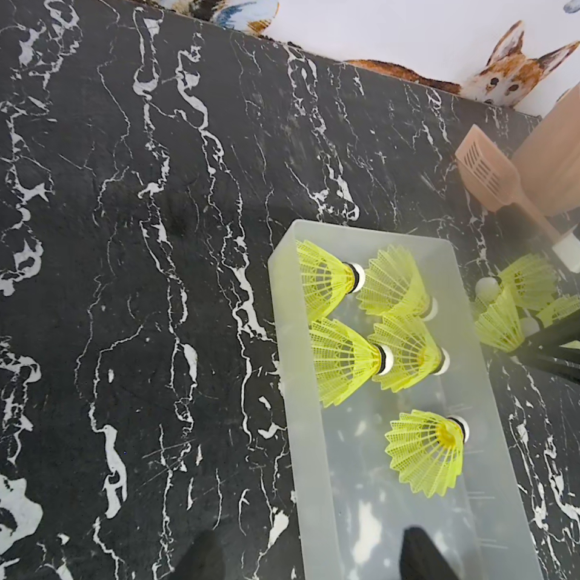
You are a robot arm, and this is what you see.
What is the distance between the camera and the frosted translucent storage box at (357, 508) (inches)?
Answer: Approximately 13 in.
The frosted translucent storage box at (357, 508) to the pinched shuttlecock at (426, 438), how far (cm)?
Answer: Approximately 8 cm.
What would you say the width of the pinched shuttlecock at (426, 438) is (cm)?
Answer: Approximately 6 cm.
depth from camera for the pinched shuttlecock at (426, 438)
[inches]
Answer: Approximately 13 in.
